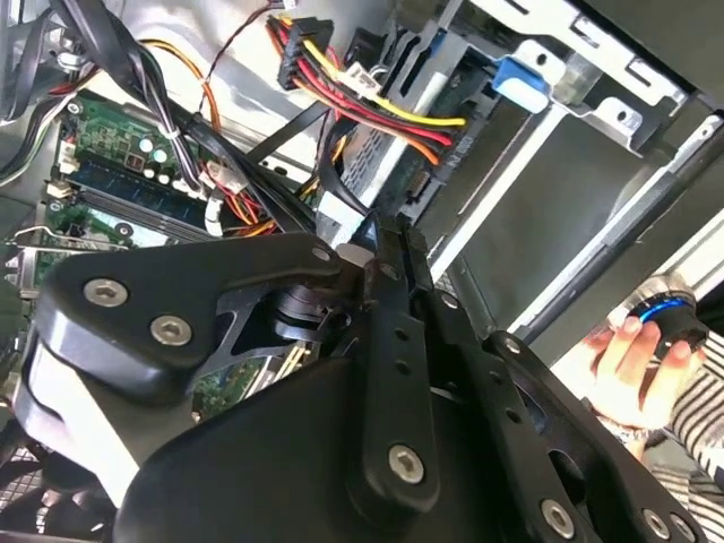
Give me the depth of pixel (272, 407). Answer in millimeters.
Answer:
about 70 millimeters
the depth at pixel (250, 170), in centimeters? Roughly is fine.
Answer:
about 24 centimeters
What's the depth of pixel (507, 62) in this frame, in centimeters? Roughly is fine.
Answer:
about 14 centimeters
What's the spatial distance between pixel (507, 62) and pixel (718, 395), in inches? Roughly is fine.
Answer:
about 27 inches
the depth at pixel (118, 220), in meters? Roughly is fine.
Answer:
about 0.31 meters
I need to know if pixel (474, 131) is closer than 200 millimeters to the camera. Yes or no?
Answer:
yes
